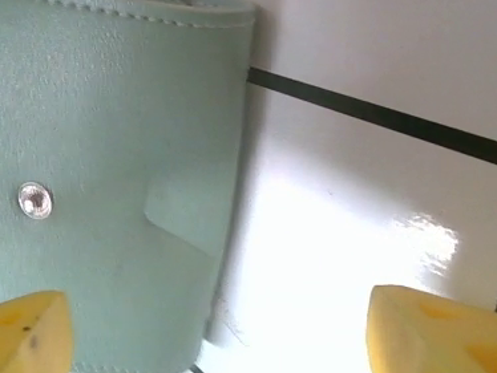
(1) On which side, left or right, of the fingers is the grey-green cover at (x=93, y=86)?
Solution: left
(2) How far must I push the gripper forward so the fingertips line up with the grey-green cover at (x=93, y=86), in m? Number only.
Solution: 0.039
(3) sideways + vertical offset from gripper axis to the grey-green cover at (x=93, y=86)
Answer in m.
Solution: left: 0.027; up: 0.028
